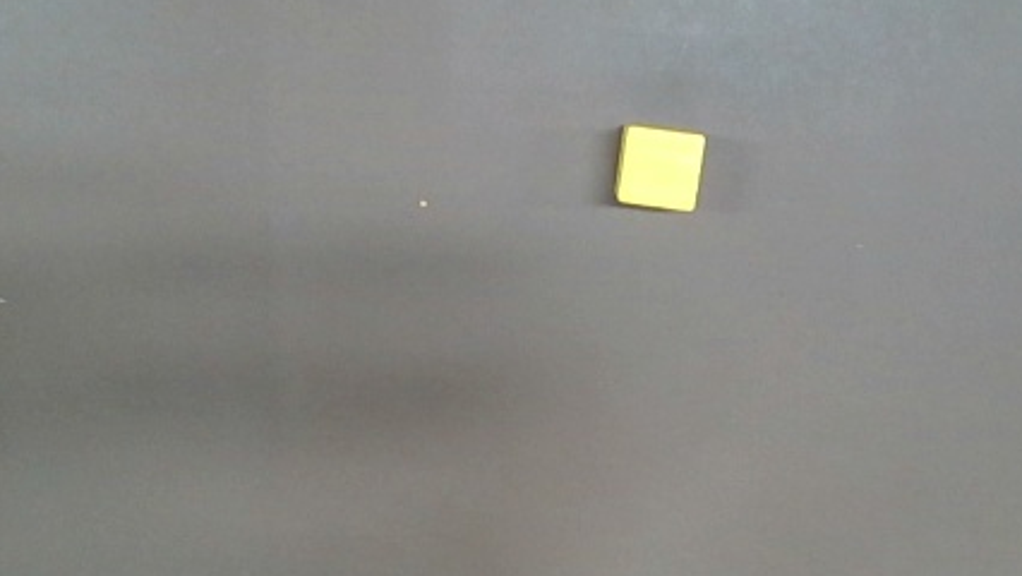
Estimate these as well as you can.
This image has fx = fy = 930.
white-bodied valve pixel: Not in the image.
block (x, y): x=663, y=169
